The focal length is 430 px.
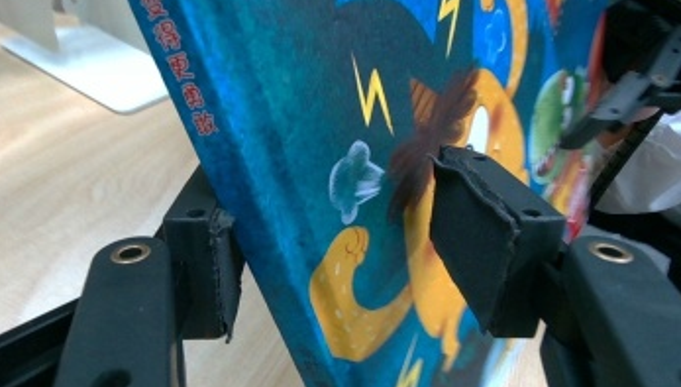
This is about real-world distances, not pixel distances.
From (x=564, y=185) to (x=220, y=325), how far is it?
0.184 metres

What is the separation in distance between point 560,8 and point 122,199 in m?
0.236

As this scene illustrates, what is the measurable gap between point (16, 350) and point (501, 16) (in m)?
0.146

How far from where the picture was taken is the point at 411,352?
107 mm

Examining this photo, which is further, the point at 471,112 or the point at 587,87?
the point at 587,87

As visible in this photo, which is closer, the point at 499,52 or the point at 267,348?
the point at 499,52

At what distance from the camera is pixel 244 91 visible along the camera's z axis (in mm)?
72

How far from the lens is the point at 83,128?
0.896ft

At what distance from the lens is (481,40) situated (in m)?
0.124

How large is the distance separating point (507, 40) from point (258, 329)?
16.0 centimetres

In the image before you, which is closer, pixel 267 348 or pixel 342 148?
pixel 342 148

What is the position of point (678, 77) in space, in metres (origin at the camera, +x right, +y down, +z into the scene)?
(0.156, -0.054, 0.207)

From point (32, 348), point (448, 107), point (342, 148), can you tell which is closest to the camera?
point (32, 348)

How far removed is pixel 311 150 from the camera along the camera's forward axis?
8.1 centimetres

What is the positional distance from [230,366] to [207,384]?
0.012 metres

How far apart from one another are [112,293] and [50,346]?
1.4 centimetres

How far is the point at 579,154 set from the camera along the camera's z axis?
0.220 meters

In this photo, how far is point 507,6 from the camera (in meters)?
0.140

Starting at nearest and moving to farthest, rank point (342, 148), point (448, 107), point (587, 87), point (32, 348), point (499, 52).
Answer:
point (32, 348)
point (342, 148)
point (448, 107)
point (499, 52)
point (587, 87)

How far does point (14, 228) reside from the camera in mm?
202

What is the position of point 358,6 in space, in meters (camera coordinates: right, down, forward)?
(0.003, -0.038, 0.087)

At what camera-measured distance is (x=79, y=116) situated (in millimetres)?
281

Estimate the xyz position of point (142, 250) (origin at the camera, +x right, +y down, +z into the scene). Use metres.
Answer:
(-0.034, 0.010, 0.071)
